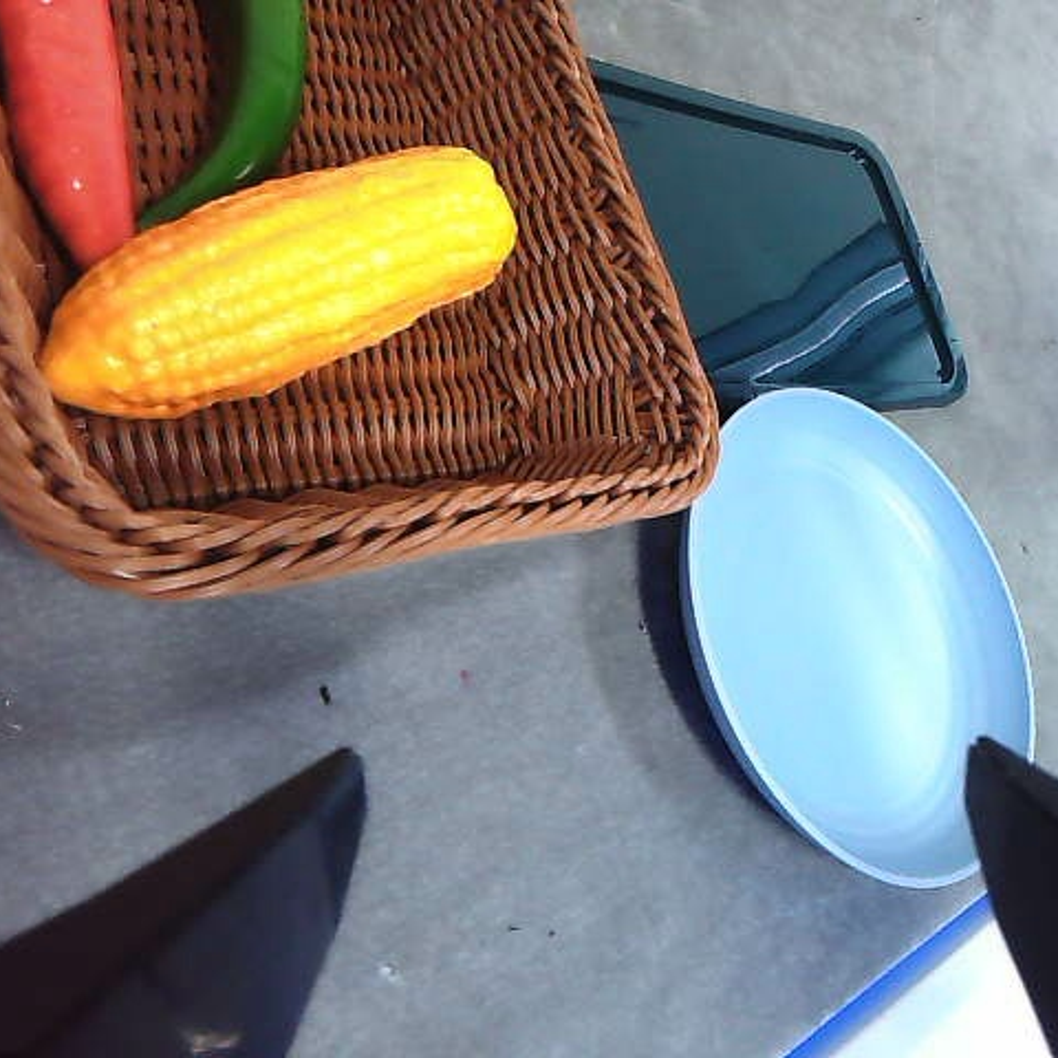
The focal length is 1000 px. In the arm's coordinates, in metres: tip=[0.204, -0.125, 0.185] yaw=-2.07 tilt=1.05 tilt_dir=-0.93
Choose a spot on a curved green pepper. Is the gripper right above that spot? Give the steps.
Curved green pepper: pixel (258, 82)
Where the gripper would land: (255, 957)
Gap right in the image ≈ -0.061 m
Gap up in the image ≈ 0.221 m
Image right, in the arm's axes = (cos(yaw), sin(yaw)) = (cos(-2.07), sin(-2.07)) = (-0.479, -0.878)
Image up, in the arm's axes = (-sin(yaw), cos(yaw)) = (0.878, -0.479)
Move = gap right × image right + gap up × image up = -0.061 × (-0.479, -0.878) + 0.221 × (0.878, -0.479) = (0.223, -0.052) m
Goal = tip + move = (0.204, -0.125) + (0.223, -0.052) = (0.427, -0.177) m
Distance to move = √(0.223² + (-0.052)²) = 0.229 m
Lined up (within 0.02 m)? 0.229 ≥ 0.02, so no
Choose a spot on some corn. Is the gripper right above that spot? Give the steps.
Corn: pixel (292, 274)
Where the gripper would land: (255, 957)
Gap right in the image ≈ -0.042 m (as if seen from straight overhead; perspective puts the point's pixel right of the landing spot)
Gap up in the image ≈ 0.144 m
Image right, in the arm's axes = (cos(yaw), sin(yaw)) = (cos(-2.07), sin(-2.07)) = (-0.479, -0.878)
Image up, in the arm's axes = (-sin(yaw), cos(yaw)) = (0.878, -0.479)
Move = gap right × image right + gap up × image up = -0.042 × (-0.479, -0.878) + 0.144 × (0.878, -0.479) = (0.147, -0.032) m
Goal = tip + move = (0.204, -0.125) + (0.147, -0.032) = (0.351, -0.157) m
Distance to move = √(0.147² + (-0.032)²) = 0.150 m
Lined up (within 0.02 m)? 0.150 ≥ 0.02, so no
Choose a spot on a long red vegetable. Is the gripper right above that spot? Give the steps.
Long red vegetable: pixel (51, 42)
Where the gripper would land: (255, 957)
Gap right in the image ≈ -0.108 m
Gap up in the image ≈ 0.192 m
Image right, in the arm's axes = (cos(yaw), sin(yaw)) = (cos(-2.07), sin(-2.07)) = (-0.479, -0.878)
Image up, in the arm's axes = (-sin(yaw), cos(yaw)) = (0.878, -0.479)
Move = gap right × image right + gap up × image up = -0.108 × (-0.479, -0.878) + 0.192 × (0.878, -0.479) = (0.220, 0.003) m
Goal = tip + move = (0.204, -0.125) + (0.220, 0.003) = (0.424, -0.122) m
Distance to move = √(0.220² + 0.003²) = 0.220 m
Lined up (within 0.02 m)? 0.220 ≥ 0.02, so no
